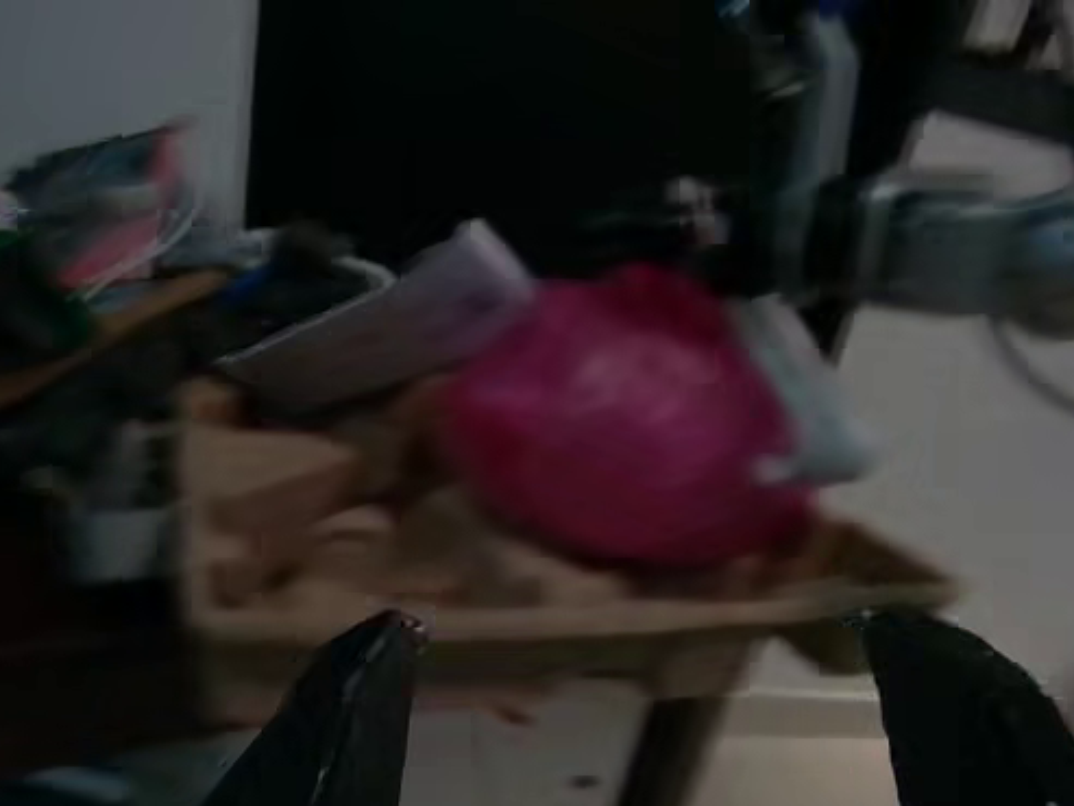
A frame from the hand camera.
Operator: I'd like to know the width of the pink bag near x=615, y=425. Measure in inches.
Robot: Just about 6.0 inches.
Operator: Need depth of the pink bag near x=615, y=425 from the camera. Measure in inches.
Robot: Its depth is about 15.6 inches.
